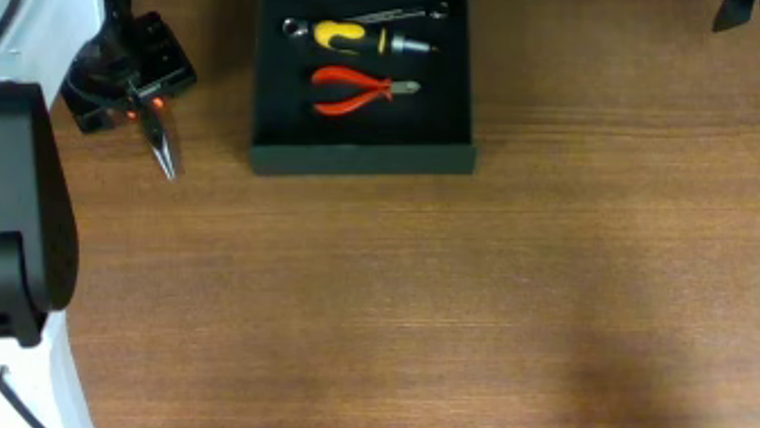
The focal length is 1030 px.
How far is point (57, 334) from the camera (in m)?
0.60
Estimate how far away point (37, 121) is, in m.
0.53
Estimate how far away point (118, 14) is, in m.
0.78
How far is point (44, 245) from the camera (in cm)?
52.9
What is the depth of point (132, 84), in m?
0.86
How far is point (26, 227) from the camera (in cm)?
52.7
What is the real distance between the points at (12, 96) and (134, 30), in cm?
29.7
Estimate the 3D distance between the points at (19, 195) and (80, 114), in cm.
34.3
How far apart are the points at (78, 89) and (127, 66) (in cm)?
6.4
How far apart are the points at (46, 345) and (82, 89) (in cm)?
33.7
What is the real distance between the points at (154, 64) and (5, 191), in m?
0.36
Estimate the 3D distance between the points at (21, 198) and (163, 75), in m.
0.36
